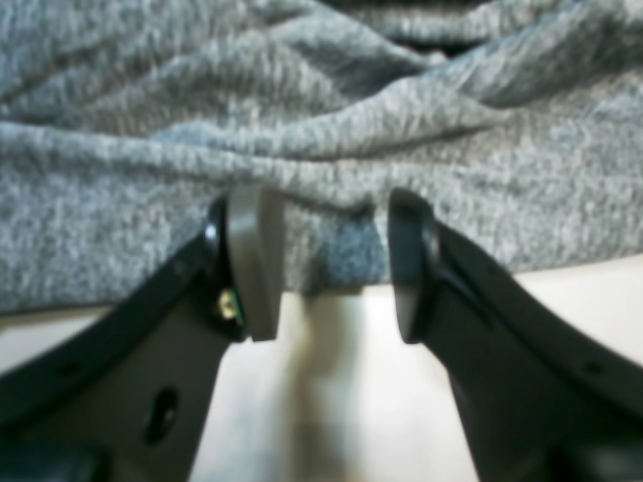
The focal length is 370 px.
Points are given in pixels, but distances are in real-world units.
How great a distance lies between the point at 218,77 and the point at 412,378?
0.399ft

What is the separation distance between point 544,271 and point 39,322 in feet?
0.560

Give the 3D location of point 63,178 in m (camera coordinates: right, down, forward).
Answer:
(-0.072, -0.017, 0.104)

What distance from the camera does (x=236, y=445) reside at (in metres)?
0.127

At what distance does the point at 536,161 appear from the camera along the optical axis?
0.425ft

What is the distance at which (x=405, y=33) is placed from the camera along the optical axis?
0.122m

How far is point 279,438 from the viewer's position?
5.05 inches

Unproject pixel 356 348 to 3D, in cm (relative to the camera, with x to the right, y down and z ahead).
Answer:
(1.3, 3.8, 12.9)

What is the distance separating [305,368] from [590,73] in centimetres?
14.8

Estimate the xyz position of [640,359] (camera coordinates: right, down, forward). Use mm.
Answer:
(132, 49, 146)

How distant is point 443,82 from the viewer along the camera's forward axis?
4.76 inches

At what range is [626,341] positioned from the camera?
0.144m

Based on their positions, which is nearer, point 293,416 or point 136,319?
point 136,319

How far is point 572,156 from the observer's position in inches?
5.14

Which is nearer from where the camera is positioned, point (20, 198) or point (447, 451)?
point (20, 198)

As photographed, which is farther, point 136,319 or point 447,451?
point 447,451

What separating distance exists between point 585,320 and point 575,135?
0.235 feet

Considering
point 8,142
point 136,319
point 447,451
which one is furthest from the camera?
point 447,451

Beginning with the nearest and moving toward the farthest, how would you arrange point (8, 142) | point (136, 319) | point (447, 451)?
point (136, 319)
point (8, 142)
point (447, 451)

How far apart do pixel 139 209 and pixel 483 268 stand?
9.2cm

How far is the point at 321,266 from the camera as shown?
0.116 metres

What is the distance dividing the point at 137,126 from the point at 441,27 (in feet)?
0.335

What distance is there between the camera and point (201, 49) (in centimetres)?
11.1
